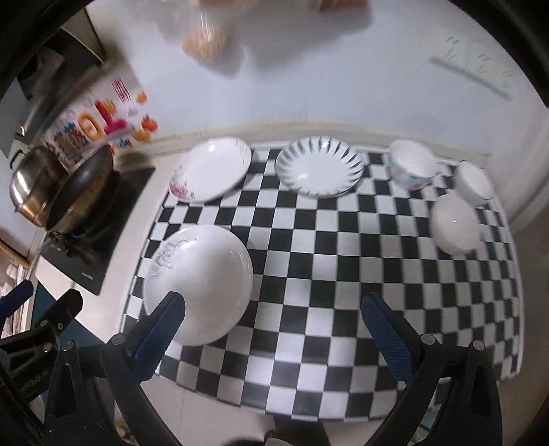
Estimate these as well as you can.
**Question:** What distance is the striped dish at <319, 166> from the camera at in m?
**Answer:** 0.429

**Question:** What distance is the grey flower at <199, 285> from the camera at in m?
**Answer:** 0.336

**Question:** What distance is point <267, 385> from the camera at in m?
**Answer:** 0.249

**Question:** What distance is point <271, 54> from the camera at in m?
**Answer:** 0.293

